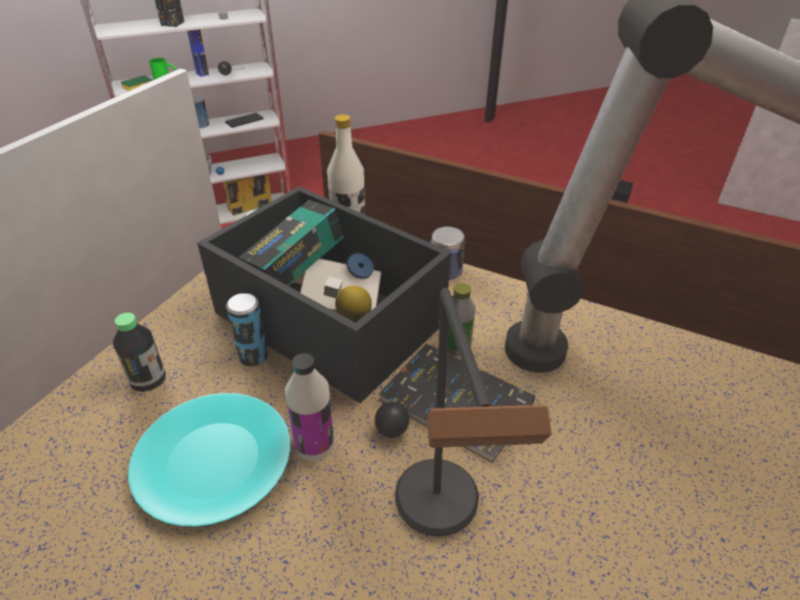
the plate at pixel (209, 459) depth estimate (m) = 0.934
the bottle at pixel (309, 410) observed depth (m) = 0.859
distance camera to the gear at pixel (356, 270) (m) = 1.149
measured depth of the can at pixel (247, 329) (m) = 1.027
lens-to-point (170, 513) distance (m) = 0.851
point (540, 135) depth value (m) = 3.619
camera range gap point (683, 86) over point (241, 291) (m) = 3.159
point (794, 366) distance from lens (m) = 1.100
